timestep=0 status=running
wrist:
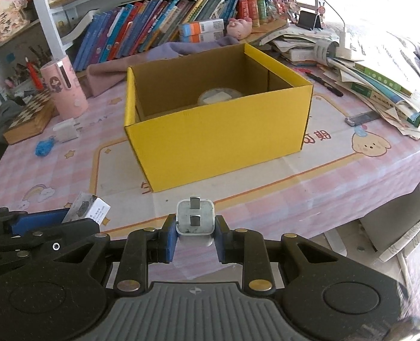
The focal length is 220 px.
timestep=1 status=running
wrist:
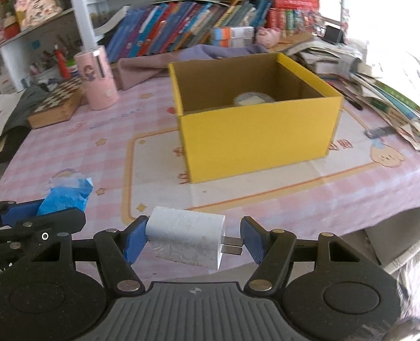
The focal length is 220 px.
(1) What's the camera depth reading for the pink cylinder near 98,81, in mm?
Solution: 484
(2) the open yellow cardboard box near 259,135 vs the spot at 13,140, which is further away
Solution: spot at 13,140
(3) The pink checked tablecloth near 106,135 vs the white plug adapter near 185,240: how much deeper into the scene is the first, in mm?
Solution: 325
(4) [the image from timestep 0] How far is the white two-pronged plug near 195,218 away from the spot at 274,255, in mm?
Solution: 51
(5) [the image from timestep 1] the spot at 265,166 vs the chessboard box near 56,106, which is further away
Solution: chessboard box near 56,106
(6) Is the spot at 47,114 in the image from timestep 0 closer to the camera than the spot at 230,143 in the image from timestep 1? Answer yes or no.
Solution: No.
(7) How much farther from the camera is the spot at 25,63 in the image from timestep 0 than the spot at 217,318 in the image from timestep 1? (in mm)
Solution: 630
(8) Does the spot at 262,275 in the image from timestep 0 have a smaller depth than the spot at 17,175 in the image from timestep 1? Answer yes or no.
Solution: Yes.
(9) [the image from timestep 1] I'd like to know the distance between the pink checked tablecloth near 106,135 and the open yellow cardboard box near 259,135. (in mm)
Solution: 331
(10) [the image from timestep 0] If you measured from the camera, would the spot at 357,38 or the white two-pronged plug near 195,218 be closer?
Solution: white two-pronged plug near 195,218
